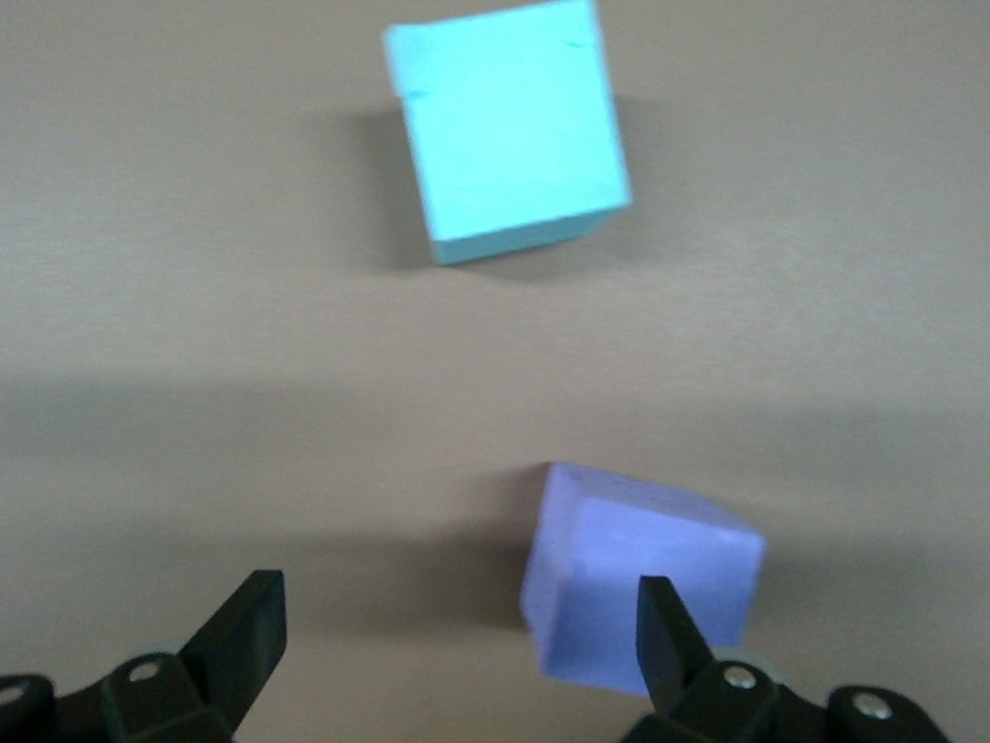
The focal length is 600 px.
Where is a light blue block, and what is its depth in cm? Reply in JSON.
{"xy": [503, 92], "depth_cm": 17.3}
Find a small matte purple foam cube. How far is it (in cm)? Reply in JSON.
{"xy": [610, 530], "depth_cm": 18.4}
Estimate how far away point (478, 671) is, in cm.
23.9
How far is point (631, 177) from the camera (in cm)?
23.5
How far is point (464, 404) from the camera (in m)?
0.234
